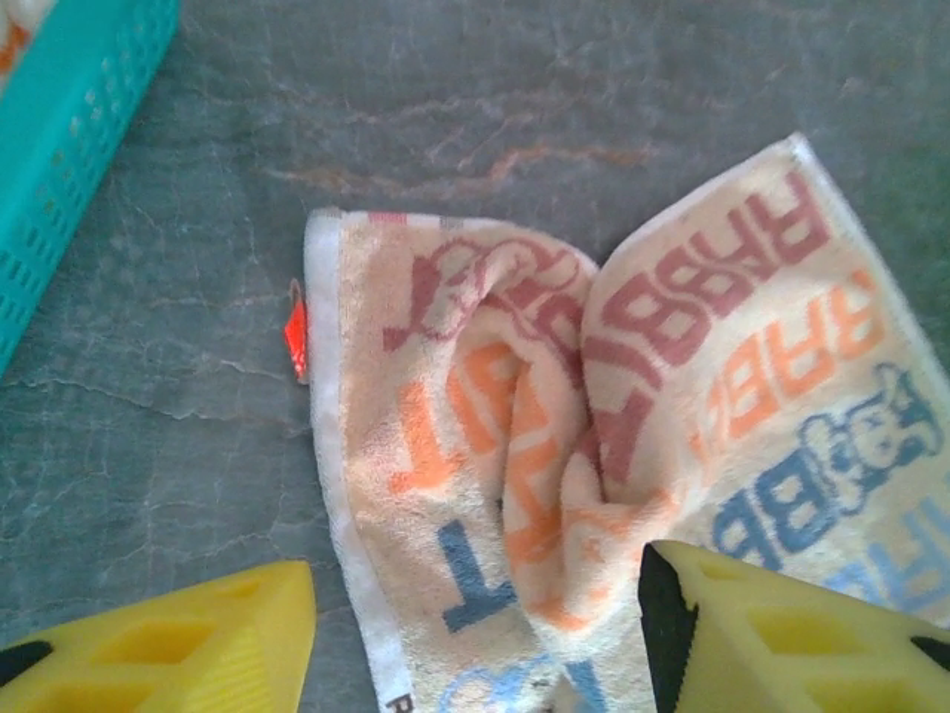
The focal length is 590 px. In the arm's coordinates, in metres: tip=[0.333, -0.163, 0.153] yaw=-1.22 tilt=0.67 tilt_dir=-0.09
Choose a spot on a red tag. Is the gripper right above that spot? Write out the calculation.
Red tag: at (294, 330)
Going straight down, the gripper lands at: (367, 499)
Offset right in the picture: about -0.028 m
Offset up in the picture: about 0.066 m
Picture right, in the arm's axes = (cos(yaw), sin(yaw)) = (cos(-1.22), sin(-1.22)) = (0.344, -0.939)
Picture up, in the arm's axes = (-sin(yaw), cos(yaw)) = (0.939, 0.344)
Move = offset right * picture right + offset up * picture up = -0.028 * (0.344, -0.939) + 0.066 * (0.939, 0.344) = (0.052, 0.049) m
New position = tip + move = (0.333, -0.163) + (0.052, 0.049) = (0.385, -0.114) m
Distance to move = sqrt(0.052^2 + 0.049^2) = 0.071 m
Lined up (within 0.02 m)? 0.071 >= 0.02, so no
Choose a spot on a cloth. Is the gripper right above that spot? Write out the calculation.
Cloth: at (532, 412)
Going straight down, the gripper lands at: (367, 499)
Offset right in the picture: about 0.063 m
Offset up in the picture: about 0.033 m
Picture right, in the arm's axes = (cos(yaw), sin(yaw)) = (cos(-1.22), sin(-1.22)) = (0.344, -0.939)
Picture up, in the arm's axes = (-sin(yaw), cos(yaw)) = (0.939, 0.344)
Move = offset right * picture right + offset up * picture up = 0.063 * (0.344, -0.939) + 0.033 * (0.939, 0.344) = (0.053, -0.048) m
New position = tip + move = (0.333, -0.163) + (0.053, -0.048) = (0.386, -0.211) m
Distance to move = sqrt(0.053^2 + (-0.048)^2) = 0.072 m
Lined up (within 0.02 m)? 0.072 >= 0.02, so no
